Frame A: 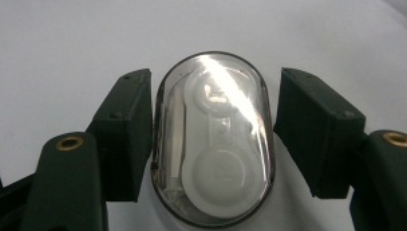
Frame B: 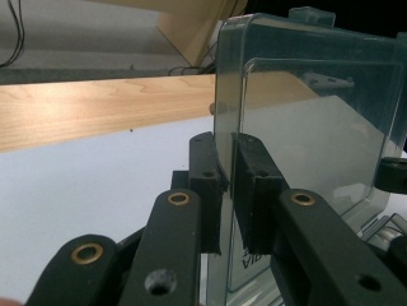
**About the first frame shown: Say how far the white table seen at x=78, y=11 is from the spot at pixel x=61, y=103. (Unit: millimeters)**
Going straight from the white table seen at x=78, y=11 to the spot at pixel x=61, y=103 covers 57 mm.

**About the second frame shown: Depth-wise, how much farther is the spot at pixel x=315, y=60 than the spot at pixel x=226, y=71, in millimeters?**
Subtracting the depth of the spot at pixel x=226, y=71 from that of the spot at pixel x=315, y=60 gives 53 mm.

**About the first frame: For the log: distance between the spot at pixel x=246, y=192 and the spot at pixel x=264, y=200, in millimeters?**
The segment joining the spot at pixel x=246, y=192 and the spot at pixel x=264, y=200 has a length of 27 mm.

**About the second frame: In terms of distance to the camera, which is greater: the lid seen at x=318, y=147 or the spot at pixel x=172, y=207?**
Between the lid seen at x=318, y=147 and the spot at pixel x=172, y=207, the object deeper in the scene is the lid seen at x=318, y=147.

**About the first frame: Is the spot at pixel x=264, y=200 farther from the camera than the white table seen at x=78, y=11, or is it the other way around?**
Between the spot at pixel x=264, y=200 and the white table seen at x=78, y=11, the more distant from the lens is the white table seen at x=78, y=11.

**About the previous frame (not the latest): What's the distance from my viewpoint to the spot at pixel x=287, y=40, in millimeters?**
Along the camera's viewing axis, the spot at pixel x=287, y=40 is 133 mm out.

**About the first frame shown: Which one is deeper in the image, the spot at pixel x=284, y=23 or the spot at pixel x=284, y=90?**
In terms of distance to the camera, between the spot at pixel x=284, y=90 and the spot at pixel x=284, y=23 the larger belongs to the spot at pixel x=284, y=23.

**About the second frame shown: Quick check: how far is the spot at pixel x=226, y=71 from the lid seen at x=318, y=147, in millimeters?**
As the crow flies, the spot at pixel x=226, y=71 to the lid seen at x=318, y=147 is 115 mm.

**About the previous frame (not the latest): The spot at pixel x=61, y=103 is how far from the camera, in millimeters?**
The depth of the spot at pixel x=61, y=103 is 132 mm.

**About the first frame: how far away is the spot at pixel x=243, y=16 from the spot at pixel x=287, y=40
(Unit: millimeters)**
From the spot at pixel x=287, y=40 to the spot at pixel x=243, y=16 it is 25 mm.

